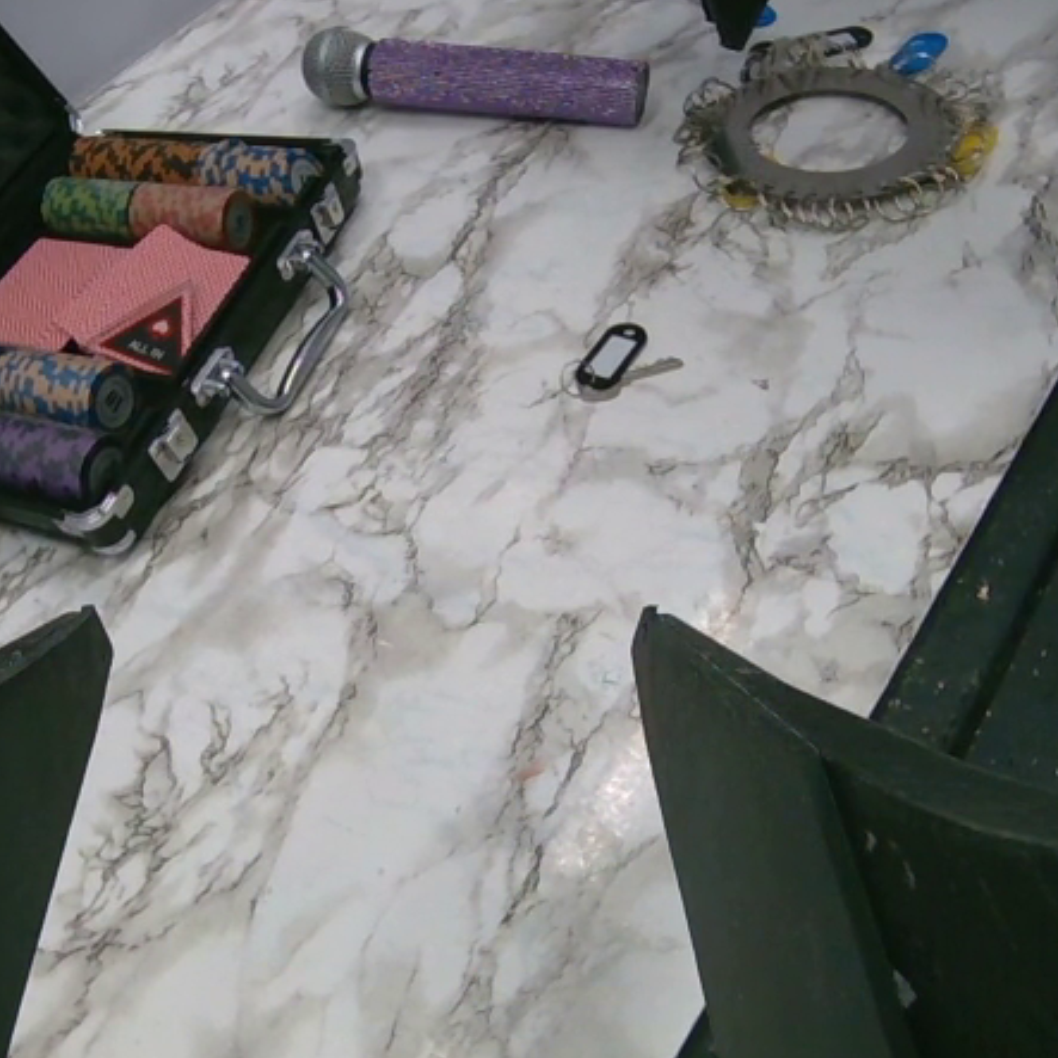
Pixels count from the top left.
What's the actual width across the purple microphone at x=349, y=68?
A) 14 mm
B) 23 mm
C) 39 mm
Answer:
C
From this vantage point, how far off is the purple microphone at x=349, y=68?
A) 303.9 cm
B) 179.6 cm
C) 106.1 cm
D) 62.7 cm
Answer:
D
